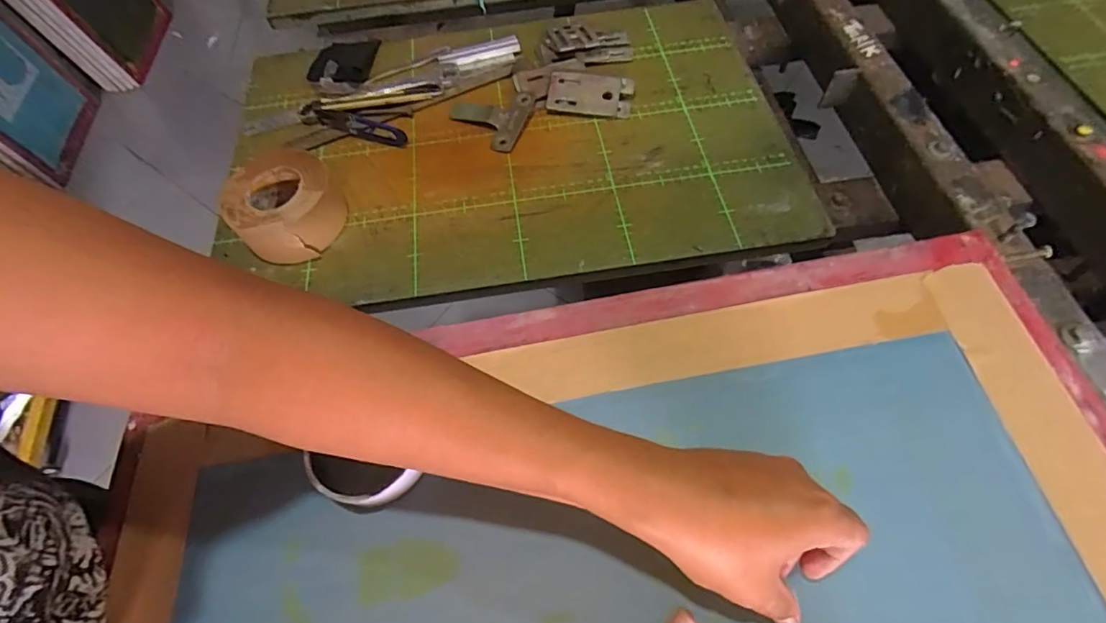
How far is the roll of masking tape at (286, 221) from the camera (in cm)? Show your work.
Opposite edges: (219, 206), (348, 207)
Real span ~ 12.4 cm
Span in pixels = sqrt((348 - 219)**2 + (207 - 206)**2) = 129 px
Focal length ~ 520 px
Distance from the camera = focal length * real span / span in pixels = 520 * 12.4 / 129 = 50.0 cm
